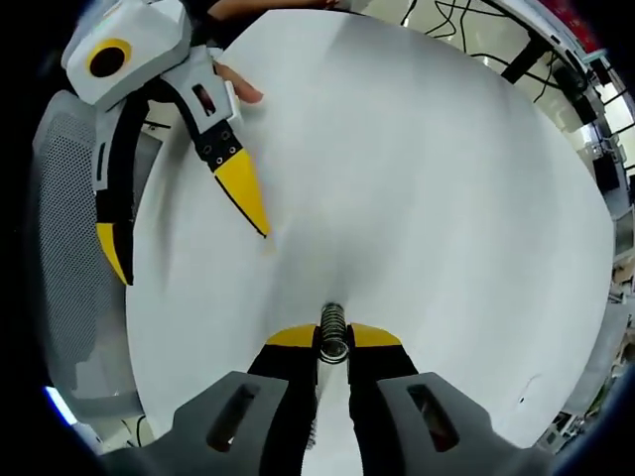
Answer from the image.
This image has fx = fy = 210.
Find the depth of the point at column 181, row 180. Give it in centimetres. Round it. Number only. 16
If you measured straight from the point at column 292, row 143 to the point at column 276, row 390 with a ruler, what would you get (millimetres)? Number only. 161
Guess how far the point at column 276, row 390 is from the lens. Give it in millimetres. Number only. 48
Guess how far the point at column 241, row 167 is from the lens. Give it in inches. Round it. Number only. 4
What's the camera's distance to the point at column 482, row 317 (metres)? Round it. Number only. 0.14
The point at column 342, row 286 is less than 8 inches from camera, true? yes
